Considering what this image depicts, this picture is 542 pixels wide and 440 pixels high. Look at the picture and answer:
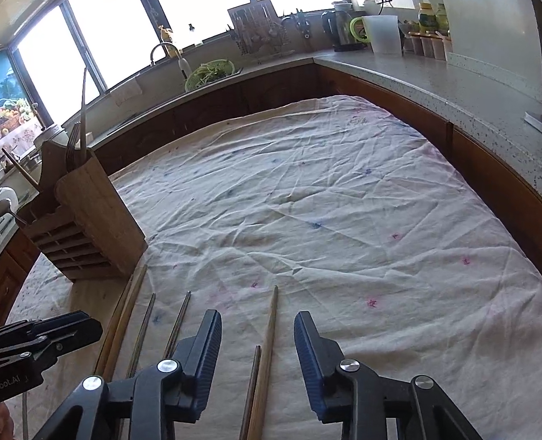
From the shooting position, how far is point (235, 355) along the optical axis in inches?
6.34

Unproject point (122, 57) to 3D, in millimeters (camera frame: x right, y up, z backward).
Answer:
(-1103, 1316, -1455)

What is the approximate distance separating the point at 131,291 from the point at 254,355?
0.540ft

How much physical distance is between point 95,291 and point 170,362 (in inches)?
10.46

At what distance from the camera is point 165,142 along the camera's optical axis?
4.010 ft

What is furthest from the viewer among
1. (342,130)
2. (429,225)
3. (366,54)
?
(366,54)

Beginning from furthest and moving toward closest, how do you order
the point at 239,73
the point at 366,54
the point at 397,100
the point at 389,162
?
1. the point at 239,73
2. the point at 366,54
3. the point at 397,100
4. the point at 389,162

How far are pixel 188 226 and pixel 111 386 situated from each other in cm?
24.9

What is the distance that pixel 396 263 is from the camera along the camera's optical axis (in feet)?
0.591

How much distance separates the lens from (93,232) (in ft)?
0.712

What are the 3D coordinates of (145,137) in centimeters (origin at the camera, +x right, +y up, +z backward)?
(-64.3, 44.9, -118.7)

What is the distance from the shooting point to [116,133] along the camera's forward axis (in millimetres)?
1141

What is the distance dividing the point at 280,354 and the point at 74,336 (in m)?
0.145

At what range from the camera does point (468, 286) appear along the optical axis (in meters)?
0.143

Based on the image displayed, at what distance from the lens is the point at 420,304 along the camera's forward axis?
0.149 meters

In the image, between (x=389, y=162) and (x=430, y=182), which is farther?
(x=389, y=162)

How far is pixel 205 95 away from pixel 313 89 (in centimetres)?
50.3

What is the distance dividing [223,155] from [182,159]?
0.099 metres

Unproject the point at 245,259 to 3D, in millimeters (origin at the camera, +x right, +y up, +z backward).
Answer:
(-23, -36, -230)

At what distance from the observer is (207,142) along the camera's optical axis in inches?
19.14

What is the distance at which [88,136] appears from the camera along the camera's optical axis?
1.400m

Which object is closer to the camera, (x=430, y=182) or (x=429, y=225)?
(x=429, y=225)

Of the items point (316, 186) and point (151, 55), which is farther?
point (151, 55)
